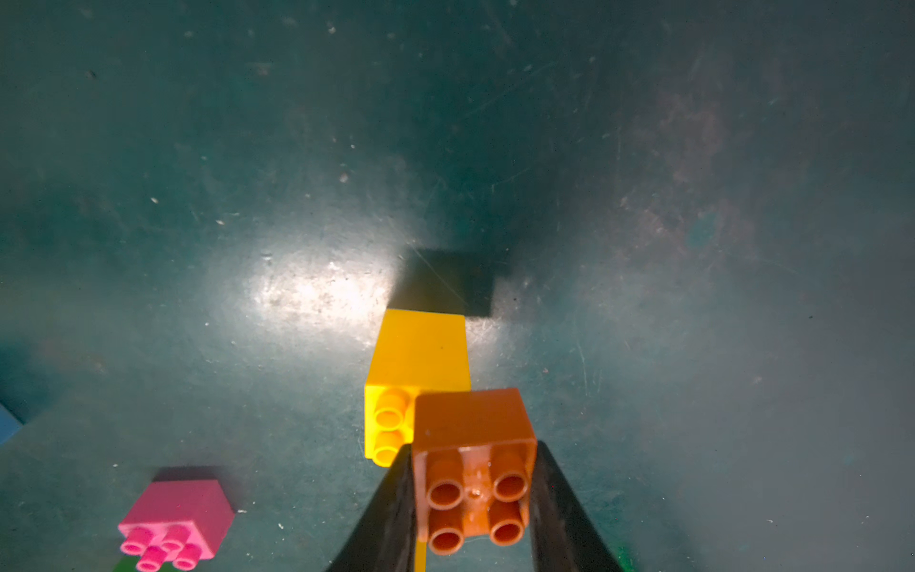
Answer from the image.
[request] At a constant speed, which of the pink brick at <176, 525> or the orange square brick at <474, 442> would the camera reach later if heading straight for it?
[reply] the pink brick
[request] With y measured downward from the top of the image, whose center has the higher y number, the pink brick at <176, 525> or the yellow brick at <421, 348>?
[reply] the pink brick
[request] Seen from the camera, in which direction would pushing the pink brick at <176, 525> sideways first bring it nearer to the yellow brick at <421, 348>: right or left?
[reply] right
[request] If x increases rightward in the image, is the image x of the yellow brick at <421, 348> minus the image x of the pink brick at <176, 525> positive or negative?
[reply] positive
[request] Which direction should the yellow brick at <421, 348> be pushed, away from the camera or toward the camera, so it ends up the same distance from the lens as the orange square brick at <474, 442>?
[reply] toward the camera
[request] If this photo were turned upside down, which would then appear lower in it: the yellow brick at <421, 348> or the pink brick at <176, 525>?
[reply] the yellow brick
